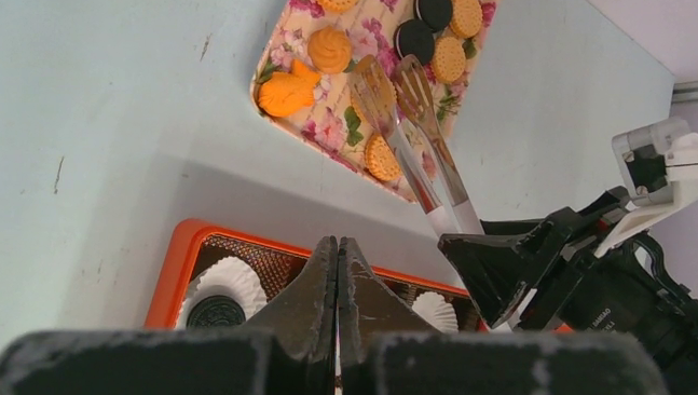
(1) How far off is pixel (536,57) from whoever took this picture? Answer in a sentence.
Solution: Pixel (536,57) sits 58.4 cm from the camera.
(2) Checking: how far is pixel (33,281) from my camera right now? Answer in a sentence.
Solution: Seen from the camera, pixel (33,281) lies at a depth of 30.3 cm.
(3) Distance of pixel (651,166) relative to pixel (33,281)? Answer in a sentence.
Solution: The segment joining pixel (33,281) and pixel (651,166) has a length of 37.8 cm.
